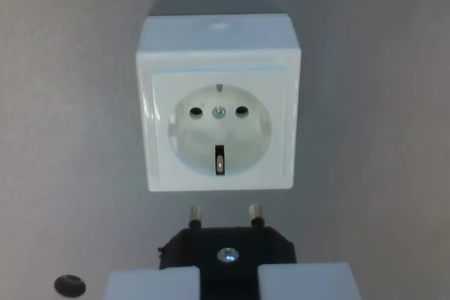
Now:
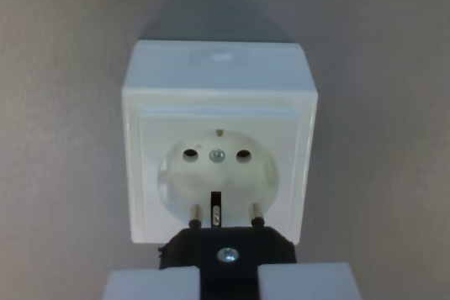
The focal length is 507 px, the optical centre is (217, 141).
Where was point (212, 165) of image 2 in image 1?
[215, 121]
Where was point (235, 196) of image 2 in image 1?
[235, 148]
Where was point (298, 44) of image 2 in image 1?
[286, 14]
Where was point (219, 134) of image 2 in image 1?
[219, 89]
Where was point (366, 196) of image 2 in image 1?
[355, 152]
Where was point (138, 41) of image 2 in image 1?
[147, 17]
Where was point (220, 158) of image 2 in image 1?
[222, 114]
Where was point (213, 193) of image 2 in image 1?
[217, 146]
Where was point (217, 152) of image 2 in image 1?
[219, 109]
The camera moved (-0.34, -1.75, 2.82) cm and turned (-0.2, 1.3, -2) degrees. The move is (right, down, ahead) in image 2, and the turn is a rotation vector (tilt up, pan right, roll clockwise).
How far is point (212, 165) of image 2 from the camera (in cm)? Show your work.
Match in image 1: (215, 121)
Lens distortion: small
Without the rotation = (215, 121) rotated by (0.2, -1.3, 2) degrees = (204, 119)
Disparity in y = 119 - 165 = -46 px
Pixels from centre = 119 - 141 = -22 px
Depth = (focal length * move down - pixels from centre * move ahead) / disparity = (507 * (-1.75) - (-22) * 2.82) / (-46) = (-887.25 - (-62.04)) / (-46) = -825.21 / (-46) = 17.9 cm
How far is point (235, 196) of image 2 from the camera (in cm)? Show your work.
Match in image 1: (235, 148)
Lens distortion: small
Without the rotation = (235, 148) rotated by (0.2, -1.3, 2) degrees = (223, 147)
Disparity in y = 147 - 196 = -49 px
Pixels from centre = 147 - 141 = 6 px
Depth = (focal length * move down - pixels from centre * move ahead) / disparity = (507 * (-1.75) - 6 * 2.82) / (-49) = (-887.25 - 16.92) / (-49) = -904.17 / (-49) = 18.5 cm
